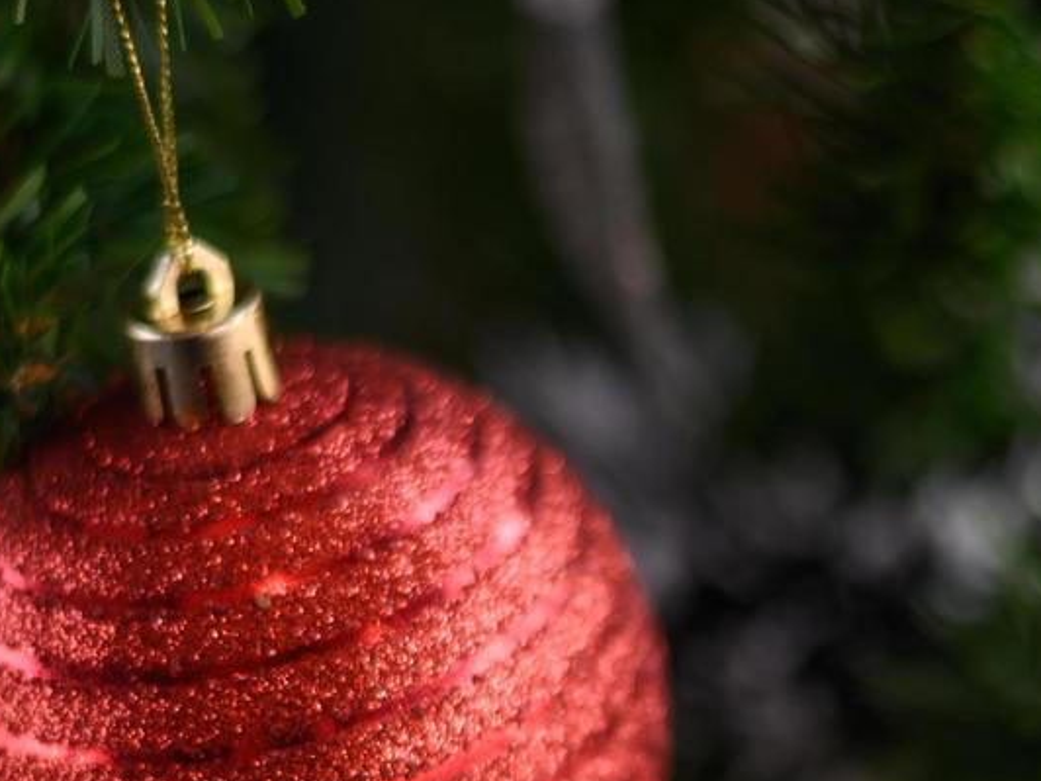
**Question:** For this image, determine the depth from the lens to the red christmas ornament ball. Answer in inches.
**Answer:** Roughly 8.2 in from the viewpoint.

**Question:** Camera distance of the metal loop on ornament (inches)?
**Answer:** Its depth is about 8.2 in.

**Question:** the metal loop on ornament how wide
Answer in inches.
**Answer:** 0.4 in or so.

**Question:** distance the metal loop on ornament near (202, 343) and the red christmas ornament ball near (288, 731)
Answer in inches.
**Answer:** 1.2 in or so.

